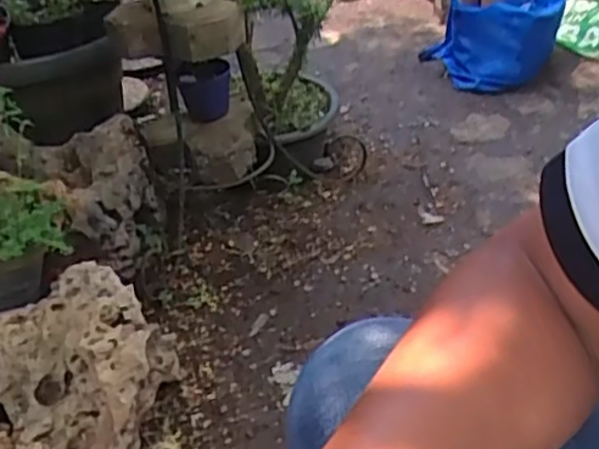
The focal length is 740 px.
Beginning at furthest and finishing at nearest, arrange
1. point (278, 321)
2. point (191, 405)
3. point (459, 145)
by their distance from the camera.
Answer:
point (459, 145) → point (278, 321) → point (191, 405)

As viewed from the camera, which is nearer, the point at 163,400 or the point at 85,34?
the point at 163,400

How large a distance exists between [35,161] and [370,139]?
29.10 inches

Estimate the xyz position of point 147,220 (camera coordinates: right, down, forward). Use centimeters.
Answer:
(-24.2, -0.6, 118.2)

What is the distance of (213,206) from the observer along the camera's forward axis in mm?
1309

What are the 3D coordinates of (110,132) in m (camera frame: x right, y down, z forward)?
(-0.264, -0.129, 1.035)

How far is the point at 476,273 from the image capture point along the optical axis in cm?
38.3

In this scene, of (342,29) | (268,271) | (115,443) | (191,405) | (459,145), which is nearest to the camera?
(115,443)

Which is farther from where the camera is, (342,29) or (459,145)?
(342,29)

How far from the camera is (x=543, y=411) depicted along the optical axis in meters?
0.345

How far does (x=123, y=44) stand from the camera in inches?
44.16

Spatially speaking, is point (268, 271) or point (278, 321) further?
point (268, 271)

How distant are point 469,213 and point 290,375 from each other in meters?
0.519

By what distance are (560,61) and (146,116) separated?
3.306ft

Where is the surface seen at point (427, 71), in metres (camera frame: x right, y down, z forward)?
(0.327, -0.391, 1.882)

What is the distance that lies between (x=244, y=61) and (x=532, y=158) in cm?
60.0

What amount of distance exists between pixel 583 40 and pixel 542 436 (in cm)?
174.6

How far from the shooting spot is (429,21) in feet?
7.105

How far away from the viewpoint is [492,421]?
324mm

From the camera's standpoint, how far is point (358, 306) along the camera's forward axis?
1.126 m

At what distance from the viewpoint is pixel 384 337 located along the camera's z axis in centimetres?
43.5

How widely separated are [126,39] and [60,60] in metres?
0.121

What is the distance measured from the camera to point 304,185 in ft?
4.527
